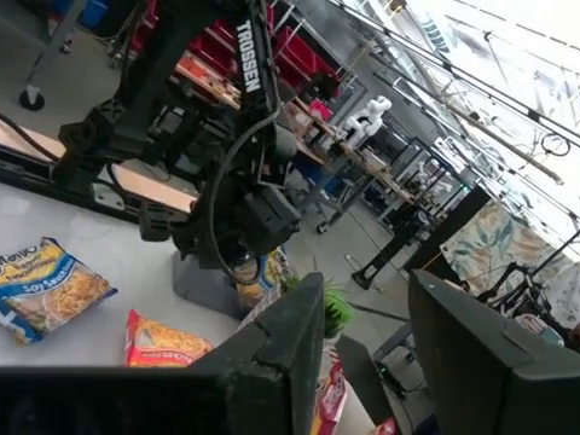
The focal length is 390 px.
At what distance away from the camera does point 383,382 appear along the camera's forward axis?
268.2cm

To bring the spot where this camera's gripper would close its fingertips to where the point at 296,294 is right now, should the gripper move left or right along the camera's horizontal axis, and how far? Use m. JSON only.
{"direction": "left", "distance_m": 0.019}

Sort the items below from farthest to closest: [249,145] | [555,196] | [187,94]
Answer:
1. [555,196]
2. [187,94]
3. [249,145]

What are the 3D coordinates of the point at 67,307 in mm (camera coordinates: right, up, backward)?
(-240, -98, -445)

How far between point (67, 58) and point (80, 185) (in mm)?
3511

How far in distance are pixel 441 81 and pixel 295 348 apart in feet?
19.183

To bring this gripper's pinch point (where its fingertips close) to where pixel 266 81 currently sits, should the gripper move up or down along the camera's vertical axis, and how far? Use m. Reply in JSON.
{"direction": "up", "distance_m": 0.188}

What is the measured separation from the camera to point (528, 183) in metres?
4.521

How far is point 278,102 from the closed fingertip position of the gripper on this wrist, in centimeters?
42.3

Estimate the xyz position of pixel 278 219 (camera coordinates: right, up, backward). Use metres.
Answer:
(-0.013, -0.002, -0.481)

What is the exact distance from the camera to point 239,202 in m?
0.500

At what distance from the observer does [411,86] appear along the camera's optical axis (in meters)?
5.268

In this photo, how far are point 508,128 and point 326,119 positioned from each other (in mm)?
2414

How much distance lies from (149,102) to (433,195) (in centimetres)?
463.3

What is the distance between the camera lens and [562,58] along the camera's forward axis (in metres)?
3.917

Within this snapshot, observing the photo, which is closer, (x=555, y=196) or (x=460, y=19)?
(x=555, y=196)

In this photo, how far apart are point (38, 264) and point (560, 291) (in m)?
4.080

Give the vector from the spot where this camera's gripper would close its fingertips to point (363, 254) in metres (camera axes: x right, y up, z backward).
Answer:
(0.871, -0.426, -4.562)

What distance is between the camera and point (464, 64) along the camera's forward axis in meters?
5.011

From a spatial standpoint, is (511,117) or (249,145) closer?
(249,145)

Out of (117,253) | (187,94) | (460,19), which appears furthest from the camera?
(460,19)

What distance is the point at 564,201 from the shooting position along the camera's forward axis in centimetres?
423.2

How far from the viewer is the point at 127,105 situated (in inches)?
23.08

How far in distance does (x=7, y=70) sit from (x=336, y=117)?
3167 millimetres

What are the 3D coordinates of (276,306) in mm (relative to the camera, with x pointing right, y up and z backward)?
(-3, -19, -82)

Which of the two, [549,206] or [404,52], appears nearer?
[549,206]

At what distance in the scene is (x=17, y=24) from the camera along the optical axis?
8.502ft
